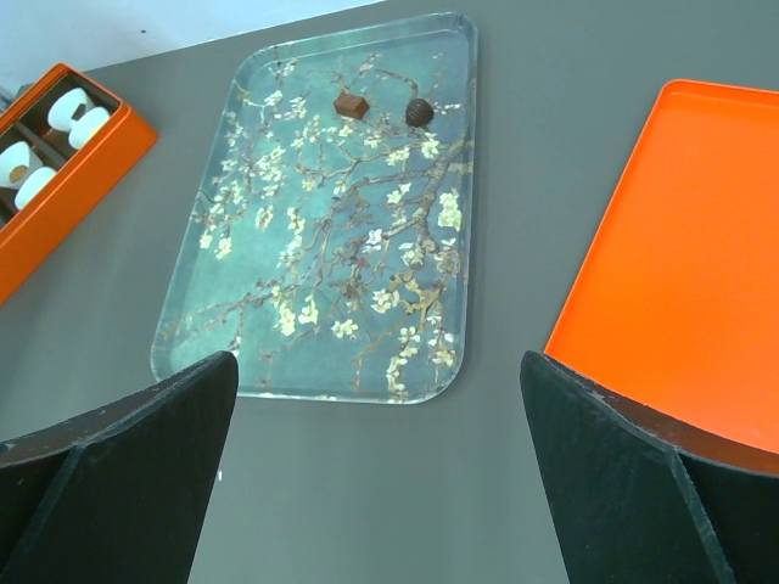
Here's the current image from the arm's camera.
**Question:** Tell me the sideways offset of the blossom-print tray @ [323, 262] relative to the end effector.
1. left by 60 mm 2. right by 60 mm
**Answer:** 1.

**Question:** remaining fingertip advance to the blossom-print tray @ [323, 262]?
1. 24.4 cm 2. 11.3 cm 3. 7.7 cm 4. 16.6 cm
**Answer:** 1.

